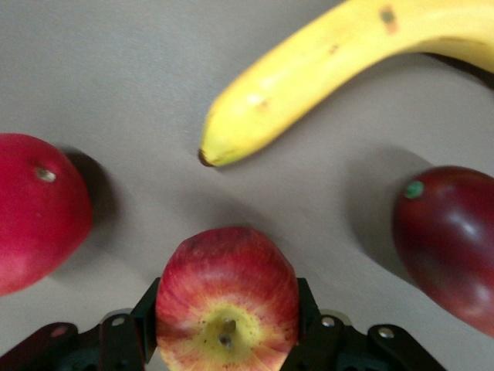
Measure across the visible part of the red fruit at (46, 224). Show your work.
True size ≈ 6.6 cm
Opposite edges: (46, 142), (46, 275)
Size in pixels = 275 - 142 = 133 px
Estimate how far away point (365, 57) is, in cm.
13.4
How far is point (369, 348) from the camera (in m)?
0.105
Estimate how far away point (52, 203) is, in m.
0.135
